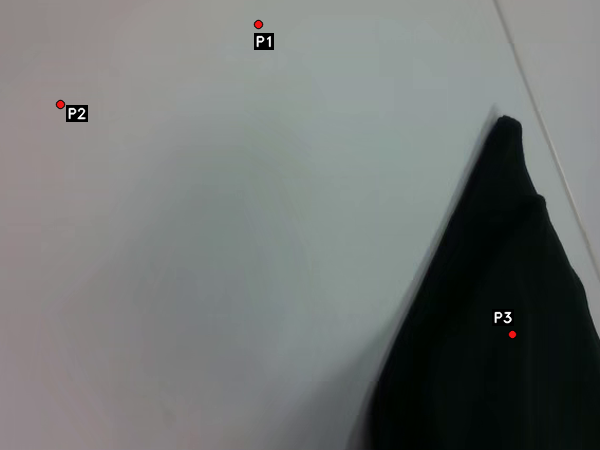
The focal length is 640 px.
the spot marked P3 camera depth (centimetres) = 26
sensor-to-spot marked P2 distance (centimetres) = 14
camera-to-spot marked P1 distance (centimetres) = 19
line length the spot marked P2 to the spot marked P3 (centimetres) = 20
